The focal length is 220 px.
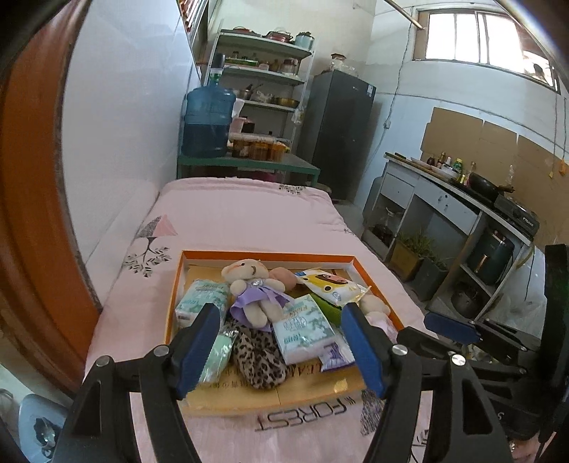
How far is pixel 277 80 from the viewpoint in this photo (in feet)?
6.08

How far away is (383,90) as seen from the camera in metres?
1.85

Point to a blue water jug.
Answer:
[207,123]

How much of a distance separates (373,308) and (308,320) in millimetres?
105

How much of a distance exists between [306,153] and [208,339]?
2370mm

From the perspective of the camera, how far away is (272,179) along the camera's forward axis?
72.96 inches

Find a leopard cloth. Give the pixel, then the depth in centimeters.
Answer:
[259, 354], 20.7 centimeters

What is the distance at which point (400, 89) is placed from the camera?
1632 mm

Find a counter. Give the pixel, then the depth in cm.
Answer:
[462,203], 90.6 cm

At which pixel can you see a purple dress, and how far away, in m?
(254, 293), 0.235 m

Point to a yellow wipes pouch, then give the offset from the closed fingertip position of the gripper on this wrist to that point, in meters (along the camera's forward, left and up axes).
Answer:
(330, 285), offset (0.160, -0.067, -0.015)

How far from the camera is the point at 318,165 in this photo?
2.17 meters

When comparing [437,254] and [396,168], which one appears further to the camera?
[396,168]

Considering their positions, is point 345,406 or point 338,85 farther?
point 338,85

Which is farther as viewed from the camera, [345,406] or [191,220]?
[191,220]

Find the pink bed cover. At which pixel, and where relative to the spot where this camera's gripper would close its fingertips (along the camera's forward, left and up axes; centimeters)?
(242, 217), offset (36.9, 9.4, 10.7)

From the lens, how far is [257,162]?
110.3 centimetres

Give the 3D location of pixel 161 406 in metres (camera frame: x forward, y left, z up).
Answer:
(0.045, 0.036, -0.048)

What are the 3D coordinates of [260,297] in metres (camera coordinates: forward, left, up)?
(0.231, 0.024, -0.052)

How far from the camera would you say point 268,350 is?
21.1 cm

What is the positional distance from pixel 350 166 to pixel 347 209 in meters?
0.51

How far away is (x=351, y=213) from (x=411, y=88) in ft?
5.34

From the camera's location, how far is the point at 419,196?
1197mm
